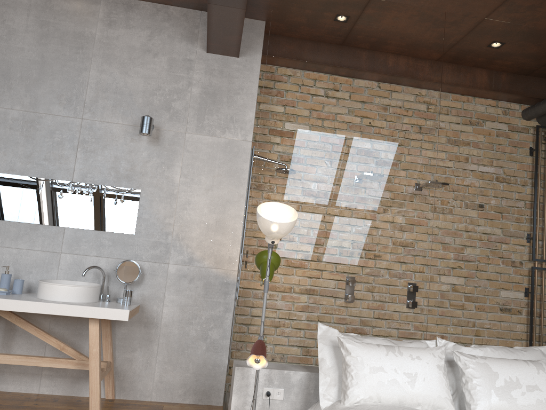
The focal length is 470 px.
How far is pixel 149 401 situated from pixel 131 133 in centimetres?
221

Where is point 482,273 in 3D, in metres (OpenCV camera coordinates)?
(1.61, 0.53, 3.64)

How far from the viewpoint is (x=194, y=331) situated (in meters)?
3.91

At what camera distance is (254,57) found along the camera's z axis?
425cm

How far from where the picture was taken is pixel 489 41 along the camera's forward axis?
12.7 feet

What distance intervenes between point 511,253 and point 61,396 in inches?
145

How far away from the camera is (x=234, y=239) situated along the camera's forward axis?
13.3 ft

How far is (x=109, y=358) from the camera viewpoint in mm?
3747

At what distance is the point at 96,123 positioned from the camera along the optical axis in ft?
13.1

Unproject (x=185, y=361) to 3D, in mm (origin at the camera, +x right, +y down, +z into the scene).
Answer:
(-715, 1283, 3876)

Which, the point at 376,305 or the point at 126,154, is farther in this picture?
the point at 126,154

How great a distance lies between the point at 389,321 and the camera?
11.5 ft

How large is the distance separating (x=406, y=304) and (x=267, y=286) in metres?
1.16

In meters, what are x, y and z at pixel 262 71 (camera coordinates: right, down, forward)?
(-0.11, -1.32, 4.70)

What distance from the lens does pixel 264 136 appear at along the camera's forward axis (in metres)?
3.53

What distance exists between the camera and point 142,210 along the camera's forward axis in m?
3.97

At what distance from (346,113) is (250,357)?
6.34 ft

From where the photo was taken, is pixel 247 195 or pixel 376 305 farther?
pixel 247 195

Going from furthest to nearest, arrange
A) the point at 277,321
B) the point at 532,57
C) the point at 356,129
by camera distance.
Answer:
the point at 532,57 > the point at 356,129 > the point at 277,321

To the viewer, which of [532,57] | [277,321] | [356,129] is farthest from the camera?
[532,57]

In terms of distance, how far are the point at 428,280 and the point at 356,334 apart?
2.49 feet

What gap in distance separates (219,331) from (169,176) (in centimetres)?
136

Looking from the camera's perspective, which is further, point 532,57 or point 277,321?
point 532,57
